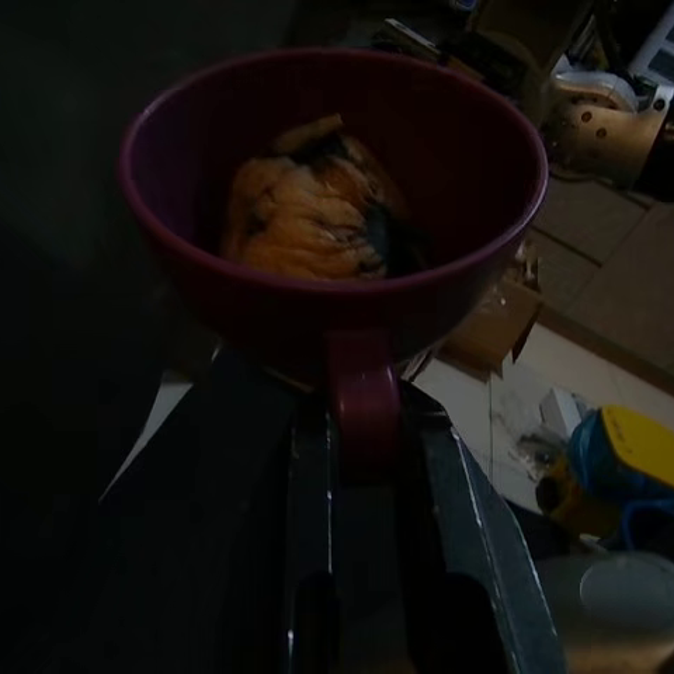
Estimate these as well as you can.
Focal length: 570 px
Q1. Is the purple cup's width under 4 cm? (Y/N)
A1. N.

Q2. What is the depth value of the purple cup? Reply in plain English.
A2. The estimated depth of the purple cup from the camera is 10.2 cm.

